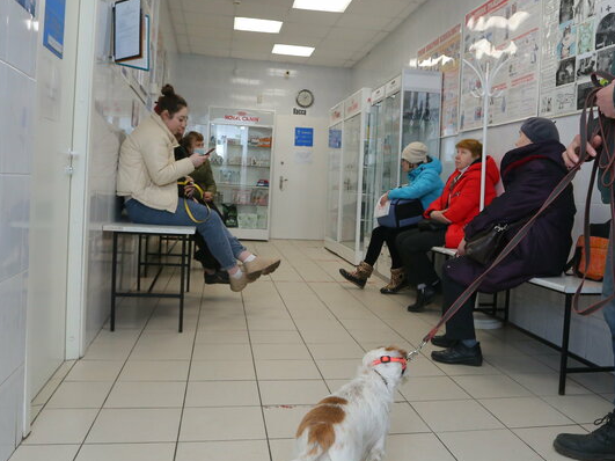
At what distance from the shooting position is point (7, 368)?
183 cm

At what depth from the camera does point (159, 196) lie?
3.53 metres

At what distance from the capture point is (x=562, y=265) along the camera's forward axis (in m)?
2.90

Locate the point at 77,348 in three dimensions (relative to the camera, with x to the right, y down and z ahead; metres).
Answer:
(-1.17, 0.60, 2.96)

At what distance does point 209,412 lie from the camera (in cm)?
231

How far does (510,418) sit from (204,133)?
8055 millimetres

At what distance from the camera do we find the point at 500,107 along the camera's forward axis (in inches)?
167

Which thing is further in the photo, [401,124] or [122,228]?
[401,124]

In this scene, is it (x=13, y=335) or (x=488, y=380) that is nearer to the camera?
(x=13, y=335)

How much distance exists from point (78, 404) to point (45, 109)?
120cm

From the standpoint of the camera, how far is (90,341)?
3243 mm

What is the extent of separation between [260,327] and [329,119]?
6.54 metres

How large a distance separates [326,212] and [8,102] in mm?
7933

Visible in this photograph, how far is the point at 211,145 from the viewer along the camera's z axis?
955 cm

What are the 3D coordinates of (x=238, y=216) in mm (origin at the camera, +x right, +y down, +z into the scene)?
(-1154, -256, 9574)

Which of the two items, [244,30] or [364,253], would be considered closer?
[364,253]

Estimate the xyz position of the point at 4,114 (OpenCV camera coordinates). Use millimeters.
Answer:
(-869, -338, 1661)

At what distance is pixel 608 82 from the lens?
1.70m

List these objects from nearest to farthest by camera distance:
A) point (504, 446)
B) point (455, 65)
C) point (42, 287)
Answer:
point (504, 446), point (42, 287), point (455, 65)

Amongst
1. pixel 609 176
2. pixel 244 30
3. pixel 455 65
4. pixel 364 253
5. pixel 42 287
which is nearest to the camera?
pixel 609 176

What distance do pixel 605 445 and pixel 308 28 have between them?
675 cm

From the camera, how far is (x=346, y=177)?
302 inches

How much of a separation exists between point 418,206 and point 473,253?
1.97m
